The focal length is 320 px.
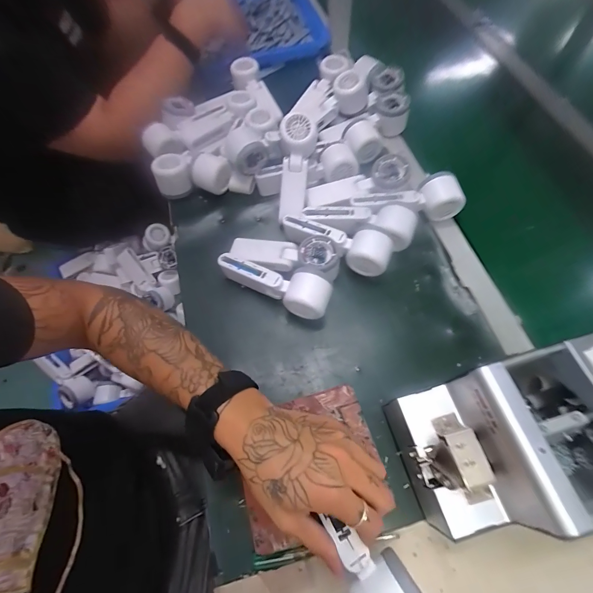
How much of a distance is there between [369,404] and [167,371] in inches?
9.52

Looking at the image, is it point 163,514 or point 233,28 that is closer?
point 163,514

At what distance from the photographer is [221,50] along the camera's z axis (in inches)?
26.06

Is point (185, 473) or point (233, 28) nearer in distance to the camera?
point (185, 473)

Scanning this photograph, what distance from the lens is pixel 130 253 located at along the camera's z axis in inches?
28.58

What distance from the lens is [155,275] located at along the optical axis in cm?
77.2

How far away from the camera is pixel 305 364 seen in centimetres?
42.4

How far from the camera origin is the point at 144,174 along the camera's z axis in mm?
640

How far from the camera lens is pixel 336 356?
42.8cm

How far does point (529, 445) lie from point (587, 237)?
128.0cm

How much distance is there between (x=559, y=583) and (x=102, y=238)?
100.5 centimetres

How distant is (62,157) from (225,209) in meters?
0.344

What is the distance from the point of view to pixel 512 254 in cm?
124.4

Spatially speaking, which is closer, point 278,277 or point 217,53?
point 278,277

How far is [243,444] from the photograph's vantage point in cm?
27.3

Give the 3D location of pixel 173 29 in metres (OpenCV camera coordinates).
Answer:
(-0.210, -0.455, 0.543)

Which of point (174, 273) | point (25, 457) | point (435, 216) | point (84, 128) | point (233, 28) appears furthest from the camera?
point (174, 273)

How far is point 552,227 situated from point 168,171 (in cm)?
134.0

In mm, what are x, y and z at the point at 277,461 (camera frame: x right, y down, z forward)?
(-16, 135, 261)

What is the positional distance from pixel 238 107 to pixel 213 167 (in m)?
0.138

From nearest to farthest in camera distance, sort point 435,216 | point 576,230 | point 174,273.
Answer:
point 435,216 < point 174,273 < point 576,230

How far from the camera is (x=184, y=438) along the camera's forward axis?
515mm

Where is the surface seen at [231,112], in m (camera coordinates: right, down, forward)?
(-0.116, -0.330, 0.570)
